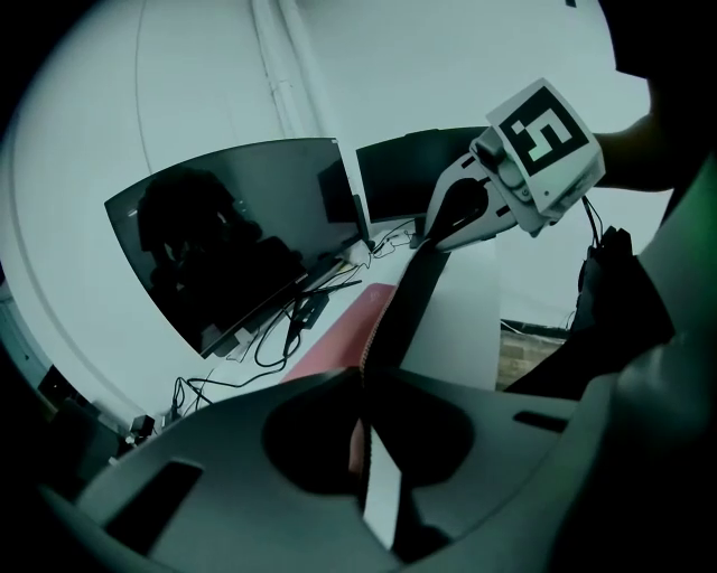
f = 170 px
Estimate the camera's range to the spot at (328, 323). About 44 centimetres
For the spot at (362, 281) and the spot at (402, 249), whose distance to the camera is larger? The spot at (402, 249)
How far from the camera would you say the spot at (304, 257) is? About 45 centimetres
Is the spot at (356, 193) more distant from the camera than 40 centimetres? (Y/N) Y
What is the distance between the spot at (328, 323) and the spot at (304, 257), measured point to point? About 20 centimetres
Please tell me the depth of the spot at (268, 365) as seen from the camera. About 36 centimetres
